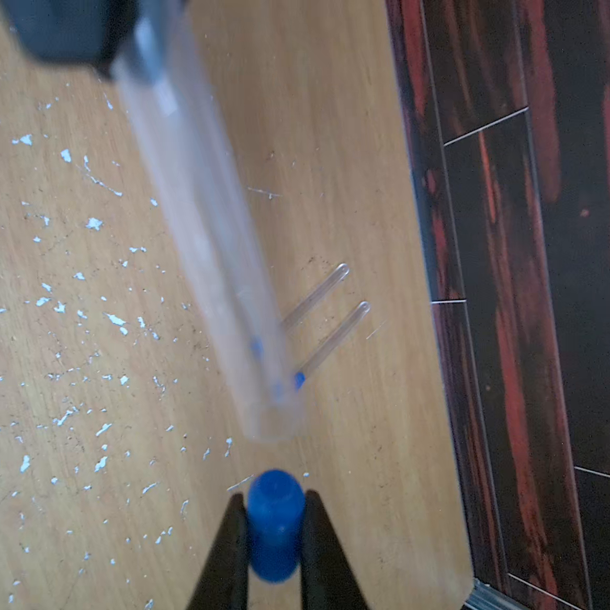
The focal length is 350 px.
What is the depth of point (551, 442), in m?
0.498
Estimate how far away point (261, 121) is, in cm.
38.7
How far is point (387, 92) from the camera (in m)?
0.531
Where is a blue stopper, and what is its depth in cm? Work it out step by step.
Pixel: (276, 500)
Opposite edges: (249, 524), (300, 527)
Size in the image = sqrt((300 - 249)^2 + (527 - 524)^2) = 51 px
True size ≈ 1.2 cm
Depth = focal length * true size / size in the image = 350 * 1.2 / 51 = 8.2 cm
